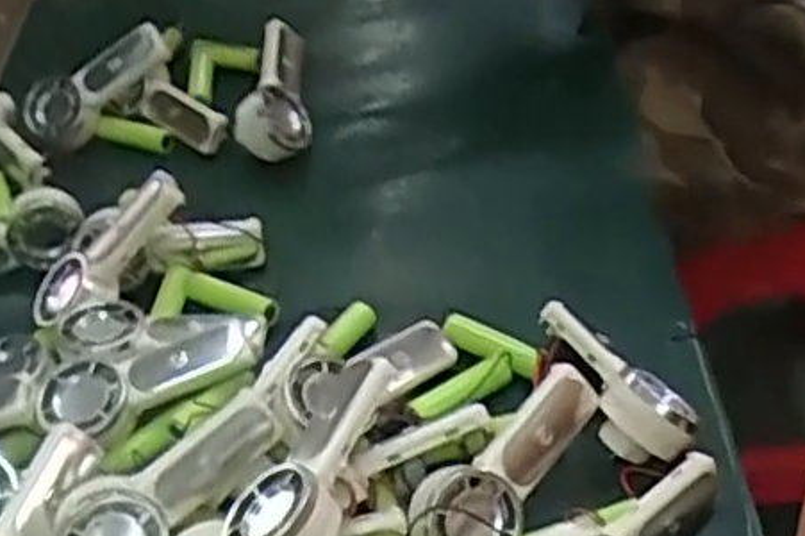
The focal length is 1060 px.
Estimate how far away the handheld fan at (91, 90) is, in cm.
62.1
